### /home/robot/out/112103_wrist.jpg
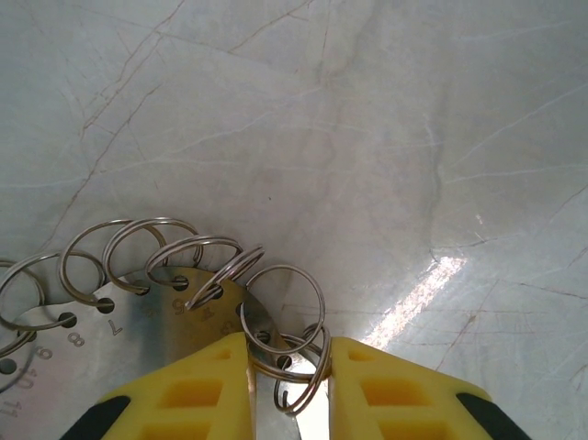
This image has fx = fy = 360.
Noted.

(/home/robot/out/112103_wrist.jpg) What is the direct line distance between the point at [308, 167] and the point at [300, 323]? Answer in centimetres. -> 4.3 centimetres
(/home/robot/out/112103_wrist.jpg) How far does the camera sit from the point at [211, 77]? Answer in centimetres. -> 8.8 centimetres
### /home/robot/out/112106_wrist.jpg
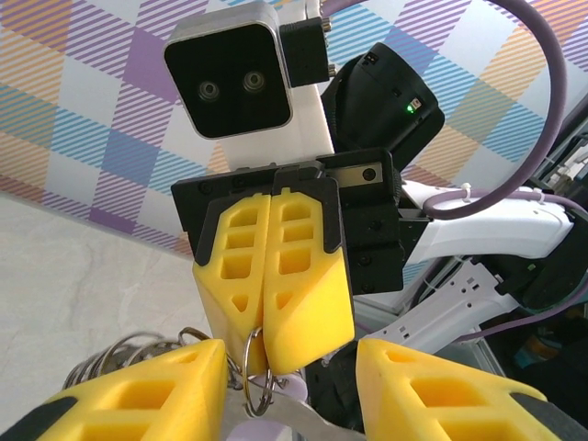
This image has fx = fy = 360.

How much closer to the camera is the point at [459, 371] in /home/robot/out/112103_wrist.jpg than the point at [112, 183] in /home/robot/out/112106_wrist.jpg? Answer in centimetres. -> 57.2 centimetres
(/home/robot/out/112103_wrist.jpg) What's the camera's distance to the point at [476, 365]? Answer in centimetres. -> 11.1 centimetres
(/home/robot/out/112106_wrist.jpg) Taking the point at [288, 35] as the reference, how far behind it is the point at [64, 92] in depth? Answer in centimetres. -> 45.7 centimetres
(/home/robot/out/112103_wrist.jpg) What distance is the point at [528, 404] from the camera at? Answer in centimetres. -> 11.7 centimetres
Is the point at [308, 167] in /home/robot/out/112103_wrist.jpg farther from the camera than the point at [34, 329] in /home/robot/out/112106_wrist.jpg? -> No
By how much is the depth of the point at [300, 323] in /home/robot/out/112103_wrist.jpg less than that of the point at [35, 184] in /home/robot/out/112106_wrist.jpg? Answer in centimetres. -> 57.6 centimetres
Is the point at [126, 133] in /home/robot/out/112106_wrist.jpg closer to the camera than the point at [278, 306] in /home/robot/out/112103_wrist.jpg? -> No
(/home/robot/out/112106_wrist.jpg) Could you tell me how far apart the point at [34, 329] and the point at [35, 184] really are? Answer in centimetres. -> 33.3 centimetres
